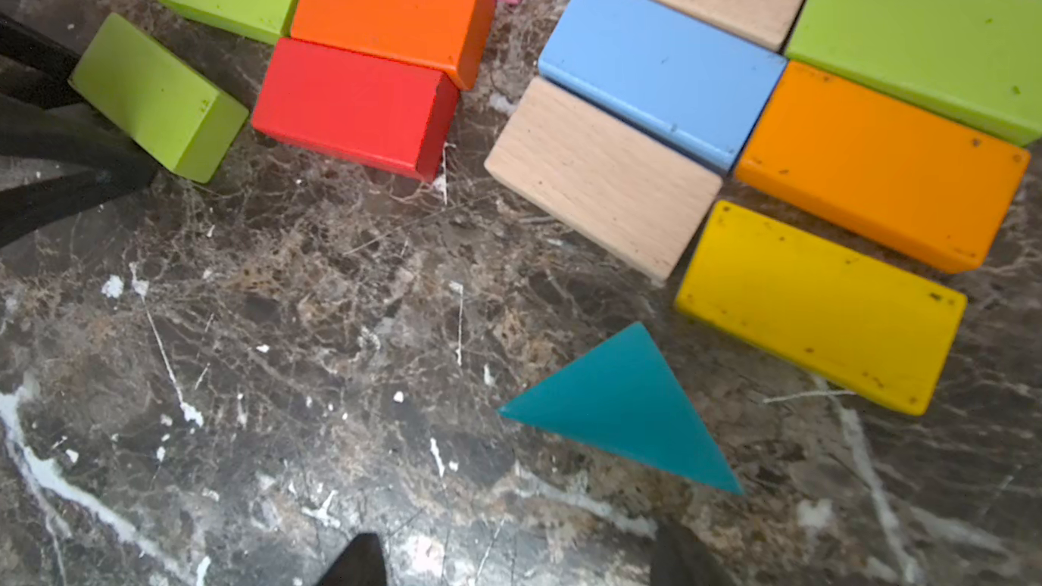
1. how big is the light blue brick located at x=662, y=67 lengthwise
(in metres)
Approximately 0.060 m
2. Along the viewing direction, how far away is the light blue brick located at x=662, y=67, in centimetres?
Approximately 13.8 cm
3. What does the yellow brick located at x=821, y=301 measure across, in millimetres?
Approximately 29 mm
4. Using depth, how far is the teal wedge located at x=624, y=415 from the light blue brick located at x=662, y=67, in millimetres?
Approximately 86 mm
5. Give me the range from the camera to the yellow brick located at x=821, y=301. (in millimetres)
Approximately 124 mm
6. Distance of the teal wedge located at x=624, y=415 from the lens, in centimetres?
Approximately 11.5 cm
